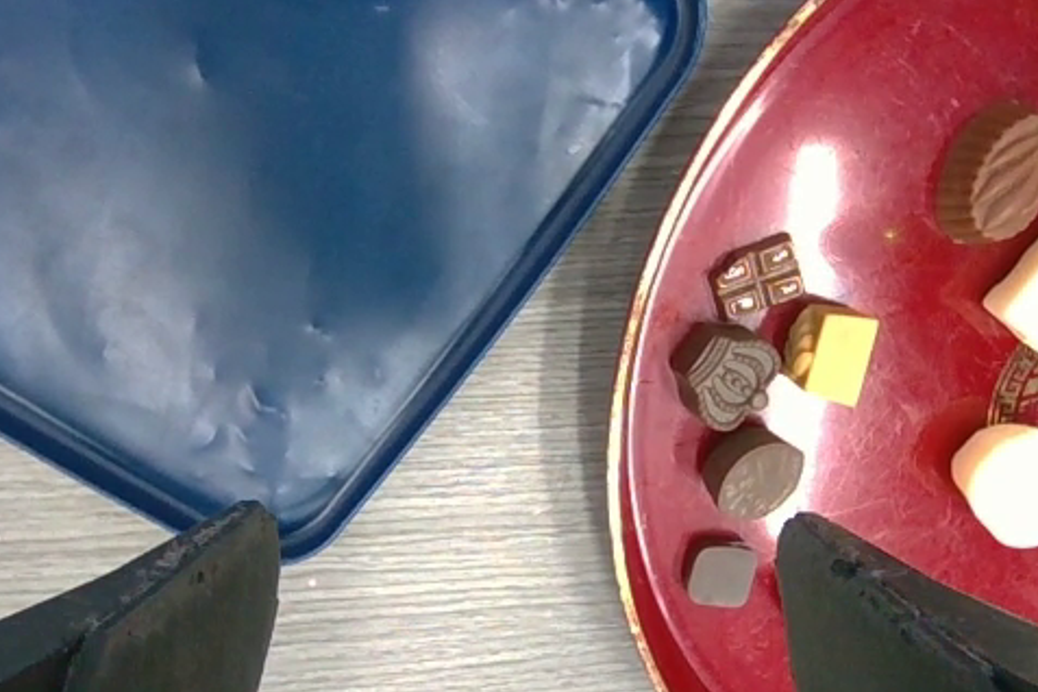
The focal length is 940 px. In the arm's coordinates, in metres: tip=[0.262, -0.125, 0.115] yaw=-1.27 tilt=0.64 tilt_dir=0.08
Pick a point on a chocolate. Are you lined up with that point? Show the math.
Chocolate: pixel (997, 179)
Spot straight below the gripper: (465, 387)
Gap right in the picture ~ 0.131 m
Gap up in the picture ~ 0.052 m
Picture right, in the arm's axes = (cos(yaw), sin(yaw)) = (cos(-1.27), sin(-1.27)) = (0.296, -0.955)
Picture up, in the arm's axes = (-sin(yaw), cos(yaw)) = (0.955, 0.296)
Move = gap right * picture right + gap up * picture up = 0.131 * (0.296, -0.955) + 0.052 * (0.955, 0.296) = (0.088, -0.110) m
Goal = tip + move = (0.262, -0.125) + (0.088, -0.110) = (0.350, -0.235) m
Length of the move = sqrt(0.088**2 + (-0.110)**2) = 0.141 m
Lined up (within 0.02 m)? 0.141 >= 0.02, so no
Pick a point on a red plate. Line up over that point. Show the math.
Red plate: pixel (928, 38)
Spot straight below the gripper: (465, 387)
Gap right in the picture ~ 0.117 m
Gap up in the picture ~ 0.087 m
Picture right, in the arm's axes = (cos(yaw), sin(yaw)) = (cos(-1.27), sin(-1.27)) = (0.296, -0.955)
Picture up, in the arm's axes = (-sin(yaw), cos(yaw)) = (0.955, 0.296)
Move = gap right * picture right + gap up * picture up = 0.117 * (0.296, -0.955) + 0.087 * (0.955, 0.296) = (0.118, -0.086) m
Goal = tip + move = (0.262, -0.125) + (0.118, -0.086) = (0.380, -0.211) m
Length of the move = sqrt(0.118**2 + (-0.086)**2) = 0.146 m
Already lined up (within 0.02 m)? 0.146 >= 0.02, so no
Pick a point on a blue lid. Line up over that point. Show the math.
Blue lid: pixel (164, 149)
Spot straight below the gripper: (465, 387)
Gap right in the picture ~ -0.069 m
Gap up in the picture ~ 0.060 m
Picture right, in the arm's axes = (cos(yaw), sin(yaw)) = (cos(-1.27), sin(-1.27)) = (0.296, -0.955)
Picture up, in the arm's axes = (-sin(yaw), cos(yaw)) = (0.955, 0.296)
Move = gap right * picture right + gap up * picture up = -0.069 * (0.296, -0.955) + 0.060 * (0.955, 0.296) = (0.037, 0.084) m
Goal = tip + move = (0.262, -0.125) + (0.037, 0.084) = (0.299, -0.041) m
Length of the move = sqrt(0.037**2 + 0.084**2) = 0.092 m
Already lined up (within 0.02 m)? 0.092 >= 0.02, so no
